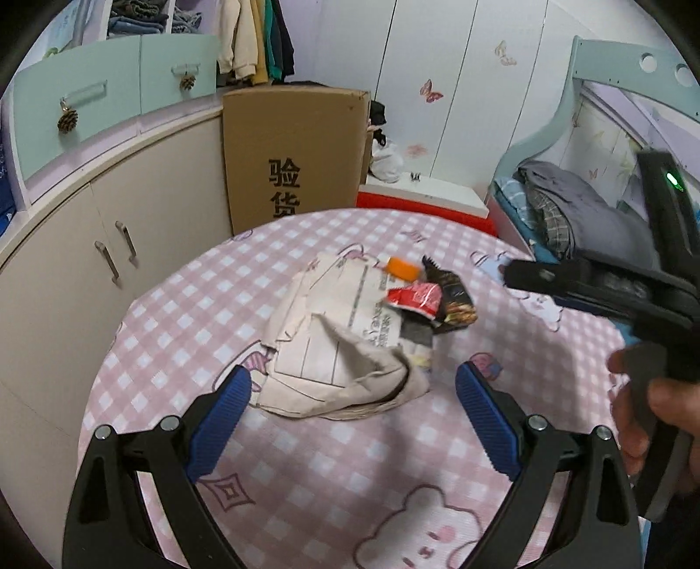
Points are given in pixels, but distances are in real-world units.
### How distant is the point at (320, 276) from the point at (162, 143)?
about 60.0 centimeters

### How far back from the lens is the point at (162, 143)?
about 44.8 centimeters

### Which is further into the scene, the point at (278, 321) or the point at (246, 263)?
the point at (246, 263)

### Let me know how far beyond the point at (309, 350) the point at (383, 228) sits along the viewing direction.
about 13.7 centimeters

